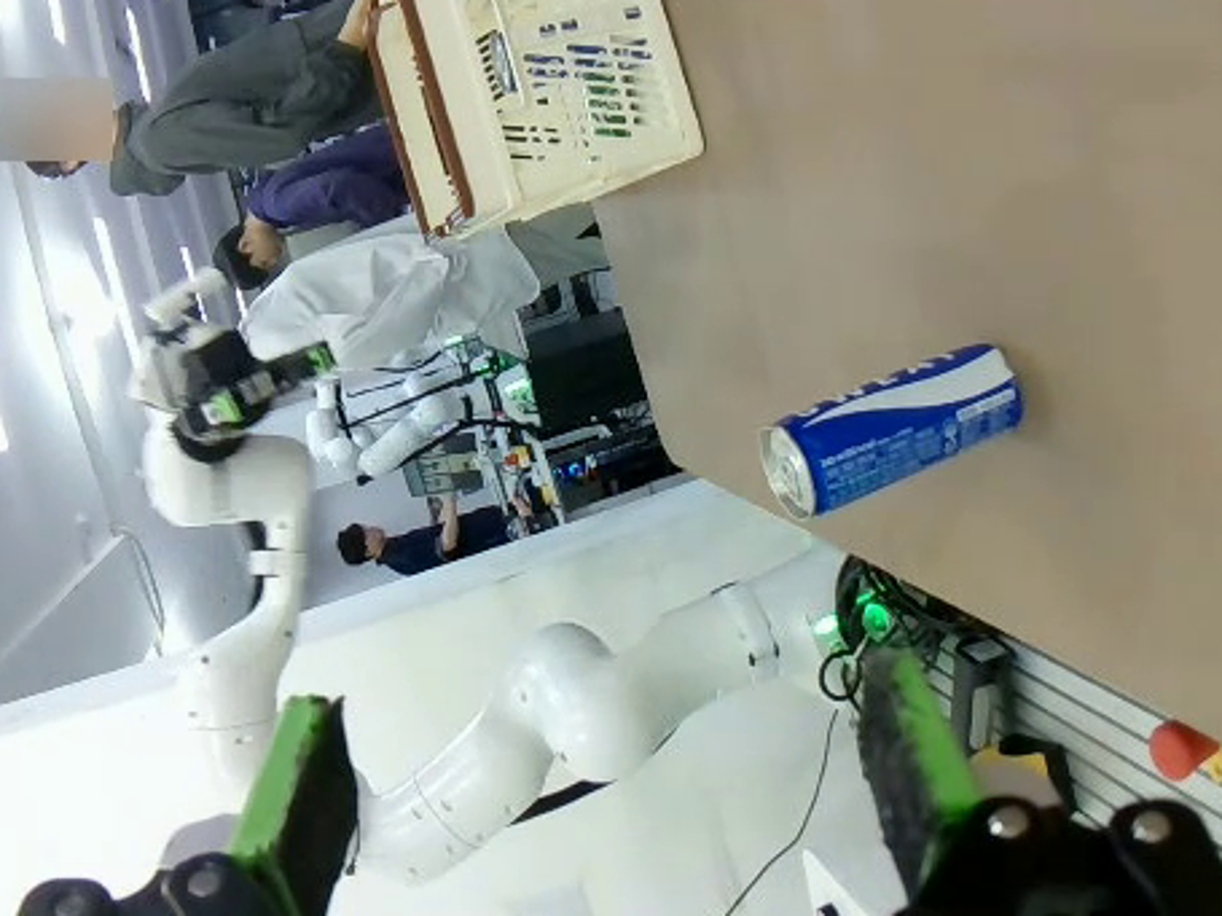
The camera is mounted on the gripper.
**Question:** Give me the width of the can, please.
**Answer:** 5.0 centimeters.

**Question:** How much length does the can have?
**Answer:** 14.0 centimeters.

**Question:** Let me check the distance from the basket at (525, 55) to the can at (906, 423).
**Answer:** 43.7 centimeters.

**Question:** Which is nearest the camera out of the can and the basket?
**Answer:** The can.

